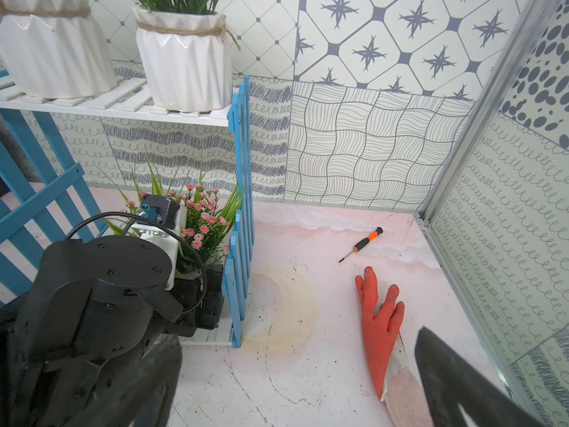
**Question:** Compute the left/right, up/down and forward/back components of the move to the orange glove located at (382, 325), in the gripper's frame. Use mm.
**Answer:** right 133 millimetres / down 225 millimetres / forward 194 millimetres

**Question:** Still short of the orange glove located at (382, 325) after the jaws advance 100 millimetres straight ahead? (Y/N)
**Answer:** Y

